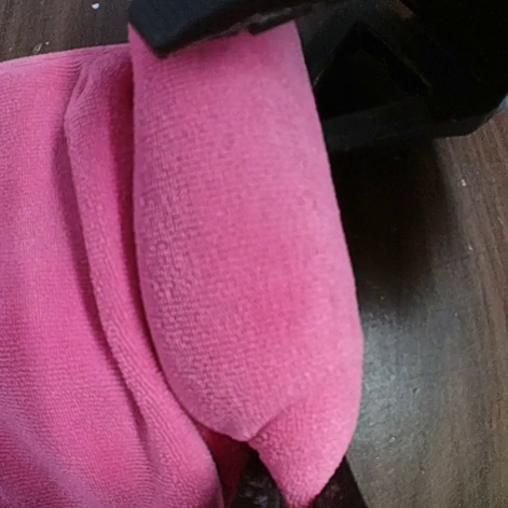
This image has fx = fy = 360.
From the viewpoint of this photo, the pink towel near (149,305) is 7.2 cm away.
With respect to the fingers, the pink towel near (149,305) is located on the left.
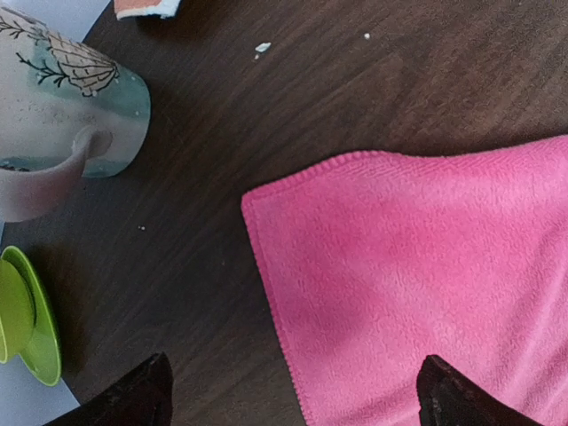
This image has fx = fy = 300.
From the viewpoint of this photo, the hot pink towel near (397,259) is 12.6 cm away.
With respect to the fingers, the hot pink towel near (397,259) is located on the right.
